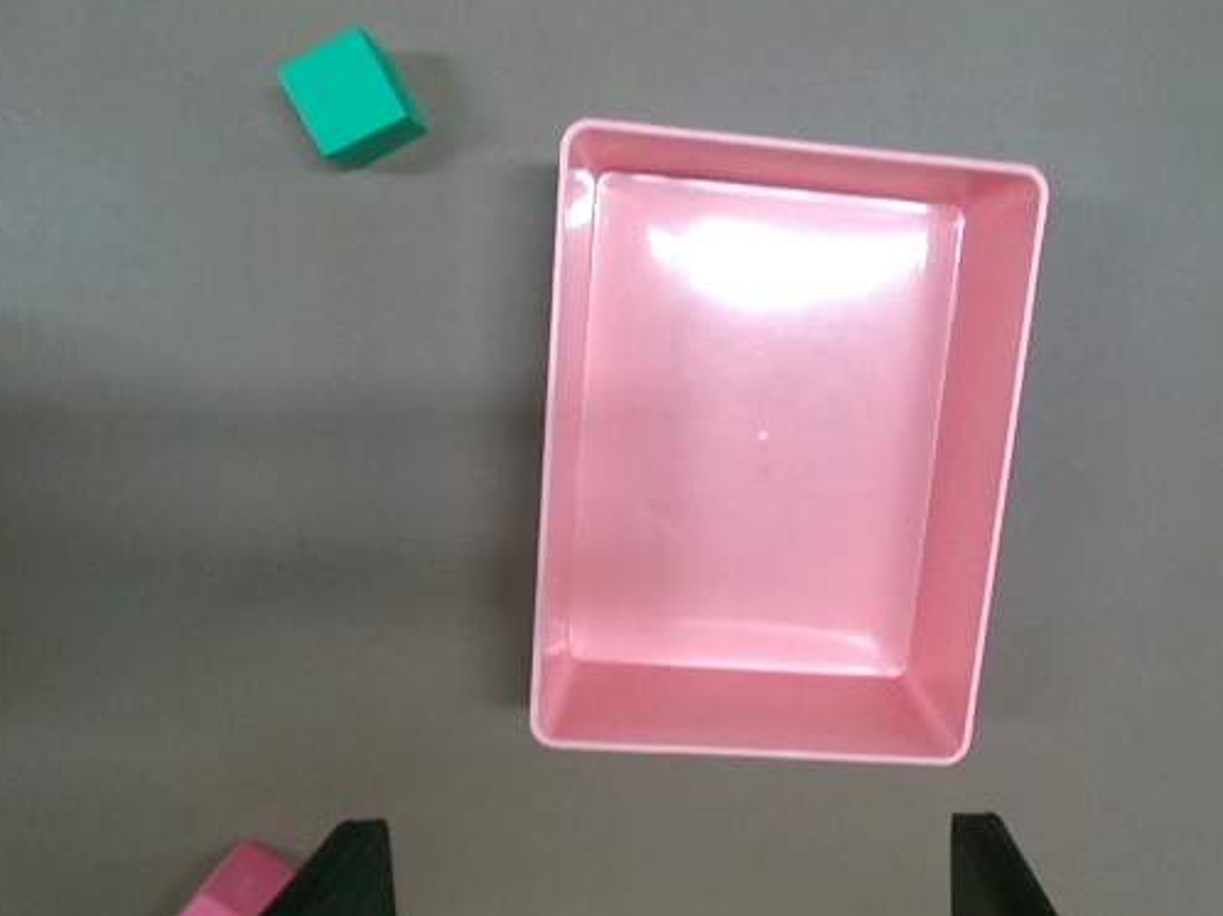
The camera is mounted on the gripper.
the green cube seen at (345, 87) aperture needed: 0.054 metres.
